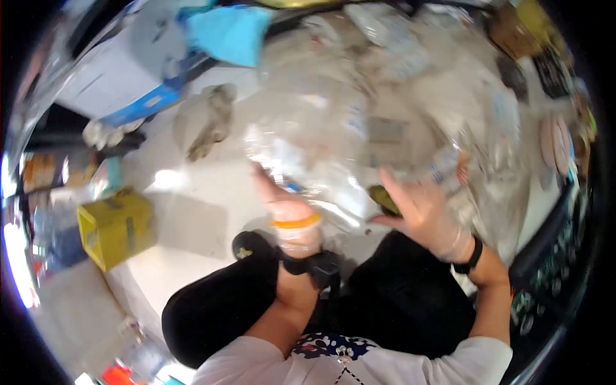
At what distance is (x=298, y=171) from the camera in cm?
22.3

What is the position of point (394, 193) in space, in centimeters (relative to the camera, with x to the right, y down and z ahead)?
(10.5, 0.6, 20.8)

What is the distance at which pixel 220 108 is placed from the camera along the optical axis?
1.822 ft

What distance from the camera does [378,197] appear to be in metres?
0.26

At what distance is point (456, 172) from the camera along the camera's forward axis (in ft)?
1.39

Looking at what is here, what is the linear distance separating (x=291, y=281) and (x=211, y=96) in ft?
1.97

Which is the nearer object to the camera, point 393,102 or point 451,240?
point 451,240

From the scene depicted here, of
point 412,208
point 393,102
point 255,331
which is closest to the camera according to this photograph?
point 412,208

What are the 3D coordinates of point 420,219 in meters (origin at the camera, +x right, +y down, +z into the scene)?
(0.140, 0.038, 0.202)

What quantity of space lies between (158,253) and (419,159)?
3.250 feet

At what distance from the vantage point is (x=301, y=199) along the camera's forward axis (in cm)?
22.7

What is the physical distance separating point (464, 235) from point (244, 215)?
57.9 centimetres

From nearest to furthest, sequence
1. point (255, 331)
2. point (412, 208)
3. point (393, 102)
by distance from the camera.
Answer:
point (412, 208) < point (255, 331) < point (393, 102)

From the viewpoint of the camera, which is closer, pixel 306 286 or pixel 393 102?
pixel 306 286

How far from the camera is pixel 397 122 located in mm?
473

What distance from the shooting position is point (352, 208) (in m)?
0.23

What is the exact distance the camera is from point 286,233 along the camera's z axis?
24.6 centimetres

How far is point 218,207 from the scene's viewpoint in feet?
1.96

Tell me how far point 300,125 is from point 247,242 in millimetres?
403

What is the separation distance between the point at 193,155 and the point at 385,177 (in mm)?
598

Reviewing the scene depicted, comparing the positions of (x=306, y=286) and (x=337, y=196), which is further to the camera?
(x=306, y=286)

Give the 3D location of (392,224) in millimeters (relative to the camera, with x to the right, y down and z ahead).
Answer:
(119, 48, 238)

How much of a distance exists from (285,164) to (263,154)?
0.03 meters
